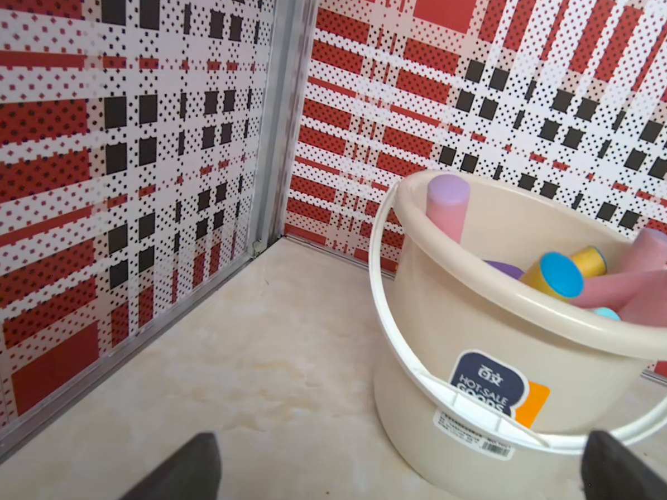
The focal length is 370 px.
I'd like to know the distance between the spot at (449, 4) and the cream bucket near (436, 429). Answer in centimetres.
41.2 centimetres.
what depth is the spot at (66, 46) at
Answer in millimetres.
255 millimetres.
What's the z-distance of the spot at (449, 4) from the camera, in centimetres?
40.5 centimetres.
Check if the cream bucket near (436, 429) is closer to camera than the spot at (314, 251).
Yes.
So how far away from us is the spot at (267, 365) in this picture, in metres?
0.356 metres.
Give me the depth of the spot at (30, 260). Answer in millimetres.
289 millimetres.
